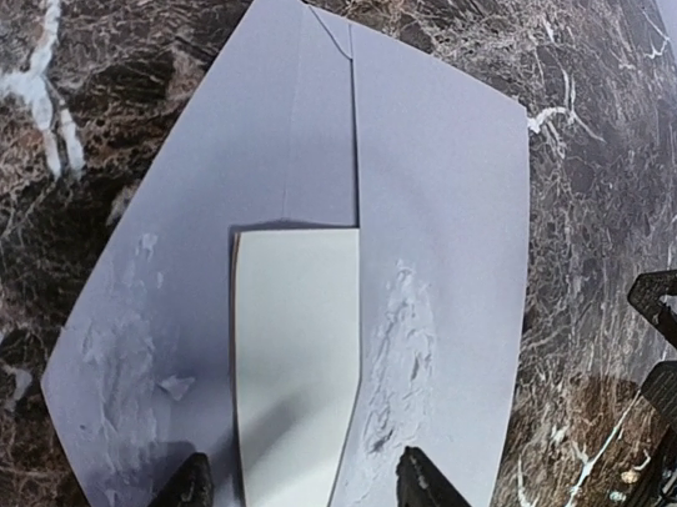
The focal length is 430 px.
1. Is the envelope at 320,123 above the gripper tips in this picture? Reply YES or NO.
YES
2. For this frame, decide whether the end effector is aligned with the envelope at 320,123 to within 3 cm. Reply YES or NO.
NO
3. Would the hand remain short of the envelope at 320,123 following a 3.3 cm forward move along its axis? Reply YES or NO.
YES
